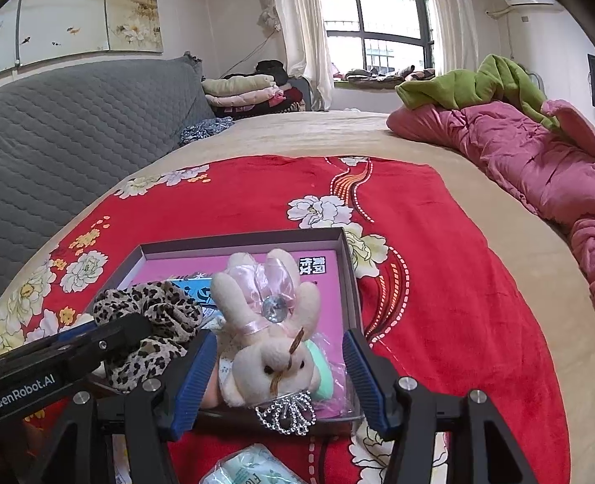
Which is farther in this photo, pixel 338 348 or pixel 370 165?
pixel 370 165

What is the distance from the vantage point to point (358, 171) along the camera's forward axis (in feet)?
1.701

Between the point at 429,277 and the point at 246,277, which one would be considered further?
the point at 429,277

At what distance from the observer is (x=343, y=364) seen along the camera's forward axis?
182 mm

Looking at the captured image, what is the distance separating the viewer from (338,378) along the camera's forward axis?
166 millimetres

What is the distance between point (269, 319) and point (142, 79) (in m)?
1.368

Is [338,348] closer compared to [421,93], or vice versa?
[338,348]

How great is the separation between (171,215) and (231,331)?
0.379 metres

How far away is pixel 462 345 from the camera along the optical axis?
18.7cm

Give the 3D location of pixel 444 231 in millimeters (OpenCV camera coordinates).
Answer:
(217, -20, 332)

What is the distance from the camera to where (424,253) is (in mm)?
295

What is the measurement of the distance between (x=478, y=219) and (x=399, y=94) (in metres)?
0.677

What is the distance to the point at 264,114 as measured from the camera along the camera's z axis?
65.01 inches

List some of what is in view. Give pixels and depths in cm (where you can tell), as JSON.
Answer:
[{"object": "grey headboard", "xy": [55, 126]}, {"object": "shallow grey box", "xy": [348, 267]}, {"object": "leopard-print scrunchie", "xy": [151, 304], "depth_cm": 16.0}, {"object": "green blanket", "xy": [476, 84]}, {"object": "pink bow", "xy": [253, 285], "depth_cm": 14.6}]

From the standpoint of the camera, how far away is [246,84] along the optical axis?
153.9 cm

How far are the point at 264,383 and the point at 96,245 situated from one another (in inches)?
18.27

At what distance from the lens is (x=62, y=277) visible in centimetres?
30.5

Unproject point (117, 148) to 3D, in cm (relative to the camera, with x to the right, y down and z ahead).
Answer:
(-68.6, -38.5, 76.6)
